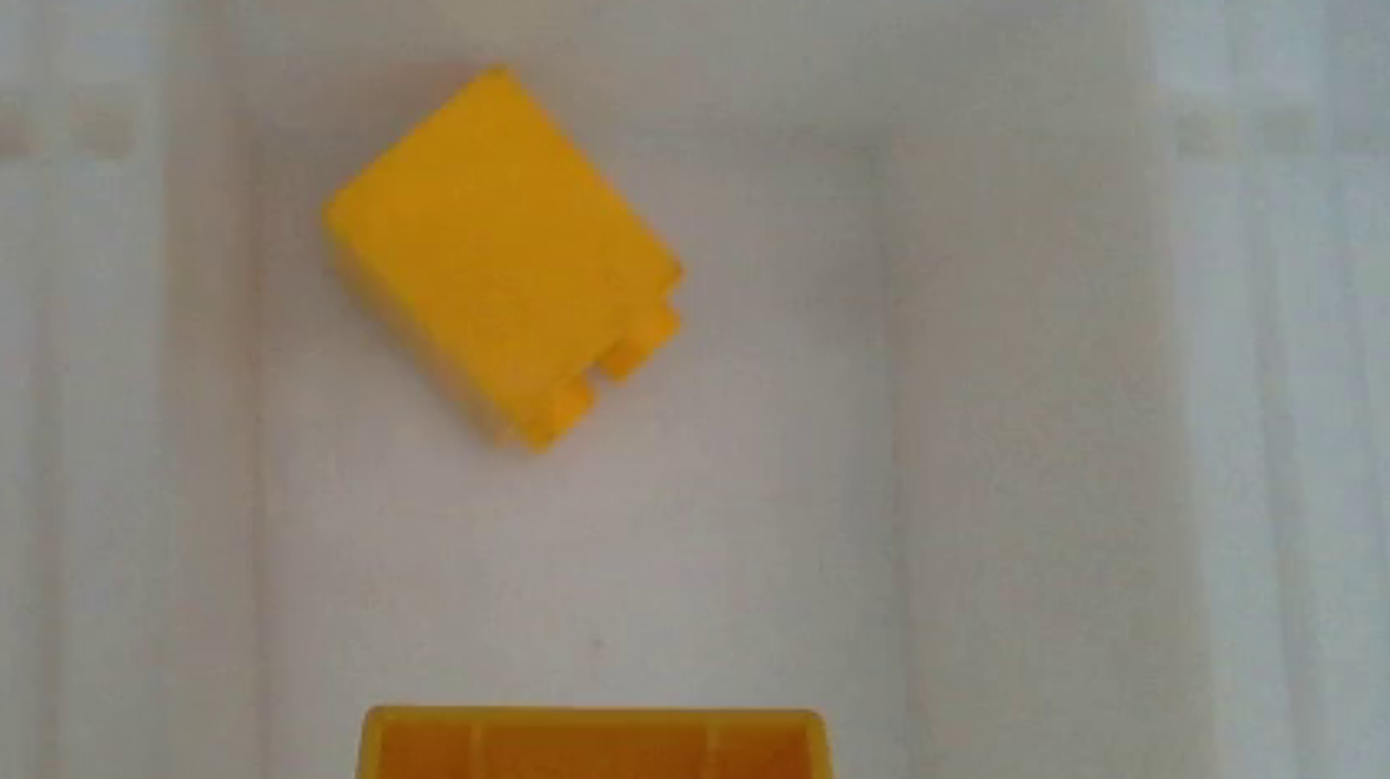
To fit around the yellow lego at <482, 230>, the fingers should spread 45 millimeters.
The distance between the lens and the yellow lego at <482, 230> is 168 millimeters.
